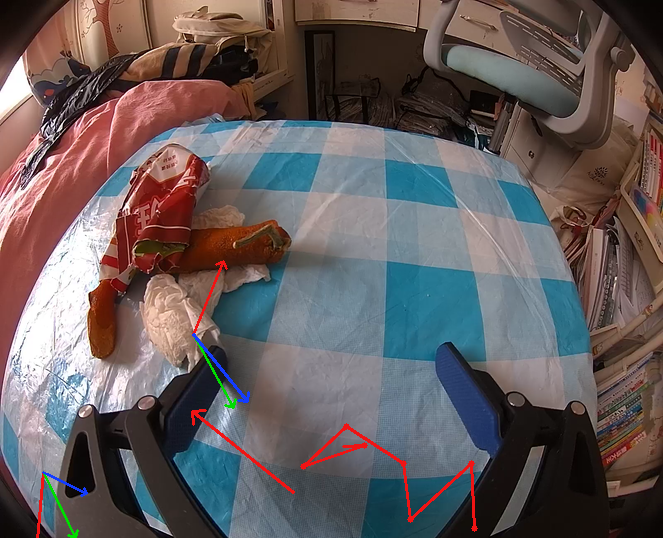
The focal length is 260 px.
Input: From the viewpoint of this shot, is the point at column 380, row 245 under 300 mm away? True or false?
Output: true
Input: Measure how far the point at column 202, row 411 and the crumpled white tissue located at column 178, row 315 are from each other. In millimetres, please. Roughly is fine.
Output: 46 mm
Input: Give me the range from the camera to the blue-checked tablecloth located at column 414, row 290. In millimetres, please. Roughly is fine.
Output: 133 mm
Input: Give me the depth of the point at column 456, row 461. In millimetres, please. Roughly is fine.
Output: 81 mm
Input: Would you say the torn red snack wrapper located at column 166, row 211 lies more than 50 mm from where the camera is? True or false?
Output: true
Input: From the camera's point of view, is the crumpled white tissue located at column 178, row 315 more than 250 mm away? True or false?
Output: false
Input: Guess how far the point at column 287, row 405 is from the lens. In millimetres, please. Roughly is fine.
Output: 101 mm
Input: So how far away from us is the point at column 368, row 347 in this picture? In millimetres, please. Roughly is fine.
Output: 116 mm
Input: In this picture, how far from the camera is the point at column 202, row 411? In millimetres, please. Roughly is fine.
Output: 82 mm
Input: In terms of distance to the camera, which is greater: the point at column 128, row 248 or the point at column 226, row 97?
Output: the point at column 226, row 97
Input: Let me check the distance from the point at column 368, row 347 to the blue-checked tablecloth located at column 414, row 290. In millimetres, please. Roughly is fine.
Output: 42 mm
